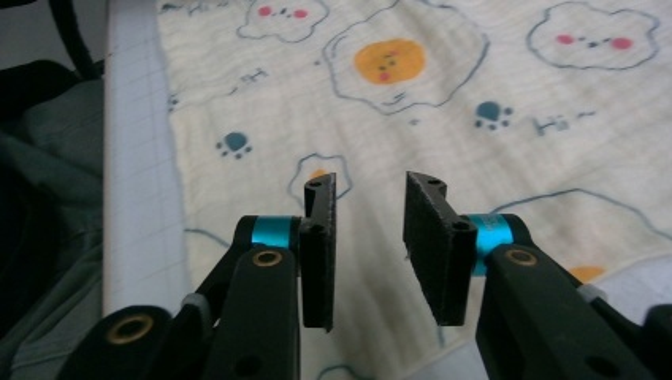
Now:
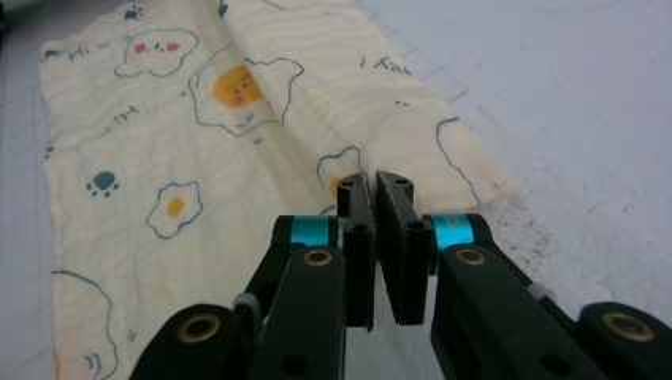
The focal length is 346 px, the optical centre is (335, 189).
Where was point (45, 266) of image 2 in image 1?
[171, 222]
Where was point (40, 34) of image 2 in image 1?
out of view
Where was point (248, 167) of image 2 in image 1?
[402, 148]
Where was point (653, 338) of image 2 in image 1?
on the gripper
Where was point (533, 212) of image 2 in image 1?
out of view
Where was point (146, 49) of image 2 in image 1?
[271, 13]
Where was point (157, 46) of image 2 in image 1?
[283, 11]
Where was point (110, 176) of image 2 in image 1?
[241, 138]
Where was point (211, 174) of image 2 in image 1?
[359, 151]
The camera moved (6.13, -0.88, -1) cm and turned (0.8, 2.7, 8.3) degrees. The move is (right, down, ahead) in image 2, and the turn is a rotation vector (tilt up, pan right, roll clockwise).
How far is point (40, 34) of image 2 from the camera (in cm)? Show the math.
Match in image 1: out of view, so can't triangulate
Depth ≈ 28.5 cm
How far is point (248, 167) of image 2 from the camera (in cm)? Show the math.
Match in image 1: (402, 148)
Lens distortion: small
With the camera's turn undone = (402, 148) rotated by (-0.8, -2.7, -8.3) degrees = (379, 145)
Disparity in x = 379 - 248 = 131 px
Pixels from centre = 379 - 335 = 44 px
Depth = (focal length * move right - pixels from centre * move ahead) / disparity = (346 * 6.13 - 44 * (-1)) / 131 = (2120.98 - (-44)) / 131 = 2164.98 / 131 = 16.5 cm
